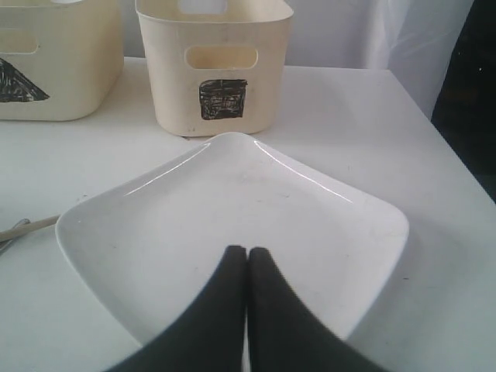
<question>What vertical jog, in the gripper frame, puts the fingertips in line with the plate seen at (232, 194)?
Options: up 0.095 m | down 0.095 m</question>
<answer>down 0.095 m</answer>
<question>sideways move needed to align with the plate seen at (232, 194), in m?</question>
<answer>Left 0.012 m</answer>
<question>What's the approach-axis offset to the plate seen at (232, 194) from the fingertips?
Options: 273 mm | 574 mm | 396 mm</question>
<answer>273 mm</answer>
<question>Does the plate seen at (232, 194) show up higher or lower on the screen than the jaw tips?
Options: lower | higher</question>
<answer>higher</answer>
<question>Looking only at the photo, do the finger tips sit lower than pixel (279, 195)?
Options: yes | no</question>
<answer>yes</answer>
